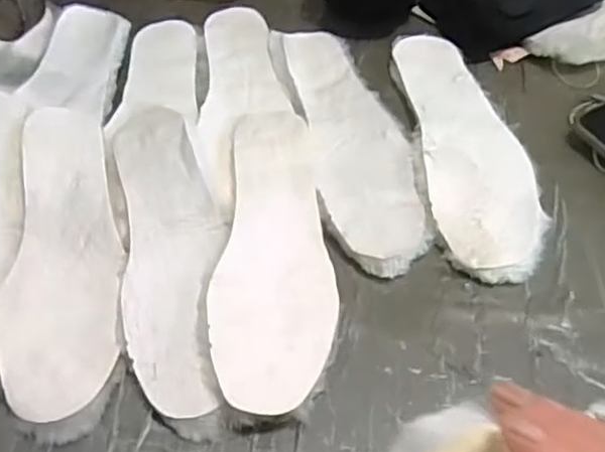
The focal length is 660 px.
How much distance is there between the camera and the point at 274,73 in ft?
2.056

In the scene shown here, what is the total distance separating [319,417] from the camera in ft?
1.441

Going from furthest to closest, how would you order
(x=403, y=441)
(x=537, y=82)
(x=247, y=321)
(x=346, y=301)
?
(x=537, y=82) > (x=346, y=301) > (x=247, y=321) > (x=403, y=441)

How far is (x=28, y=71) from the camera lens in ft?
2.073

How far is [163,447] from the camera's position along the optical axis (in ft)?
1.391

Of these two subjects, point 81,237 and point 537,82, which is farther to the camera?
point 537,82

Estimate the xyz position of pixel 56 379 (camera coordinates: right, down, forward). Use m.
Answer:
(-0.165, 0.103, 0.436)

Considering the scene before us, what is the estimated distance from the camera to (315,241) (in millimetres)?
507

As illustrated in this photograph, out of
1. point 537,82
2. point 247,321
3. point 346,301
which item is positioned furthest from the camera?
point 537,82

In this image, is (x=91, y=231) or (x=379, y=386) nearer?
(x=379, y=386)

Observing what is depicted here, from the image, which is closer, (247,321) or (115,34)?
(247,321)

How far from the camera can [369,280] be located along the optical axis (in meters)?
0.506

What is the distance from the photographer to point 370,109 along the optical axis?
0.596 metres

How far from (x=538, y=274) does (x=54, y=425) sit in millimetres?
364

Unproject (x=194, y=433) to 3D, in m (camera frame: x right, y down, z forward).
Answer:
(-0.071, 0.135, 0.426)

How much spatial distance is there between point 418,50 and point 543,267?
0.250 m

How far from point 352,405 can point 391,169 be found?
0.669 feet

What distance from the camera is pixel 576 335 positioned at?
0.478 m

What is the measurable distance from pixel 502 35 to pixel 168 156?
0.352 meters

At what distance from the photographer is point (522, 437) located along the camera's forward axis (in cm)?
21.7

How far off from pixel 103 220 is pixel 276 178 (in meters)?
0.141

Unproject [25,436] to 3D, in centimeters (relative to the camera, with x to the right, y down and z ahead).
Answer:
(-17.9, 13.6, 41.8)

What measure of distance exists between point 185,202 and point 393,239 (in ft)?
0.541
